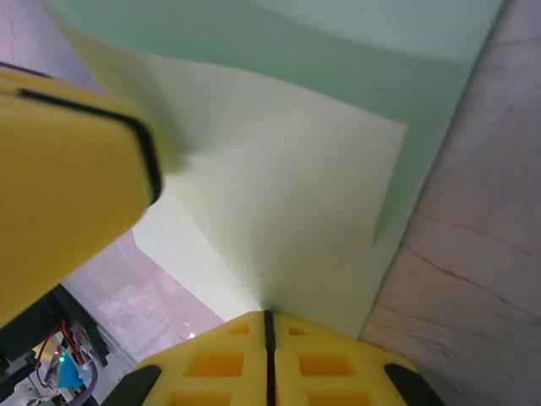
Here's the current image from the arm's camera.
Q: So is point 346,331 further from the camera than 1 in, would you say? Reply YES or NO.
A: YES
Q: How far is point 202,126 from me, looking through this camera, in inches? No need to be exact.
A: approximately 3 in
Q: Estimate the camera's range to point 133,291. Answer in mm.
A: approximately 174 mm
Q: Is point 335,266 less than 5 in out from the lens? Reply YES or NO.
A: YES
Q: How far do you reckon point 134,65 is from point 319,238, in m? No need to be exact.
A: approximately 0.06 m
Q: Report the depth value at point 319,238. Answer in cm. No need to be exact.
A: approximately 7 cm
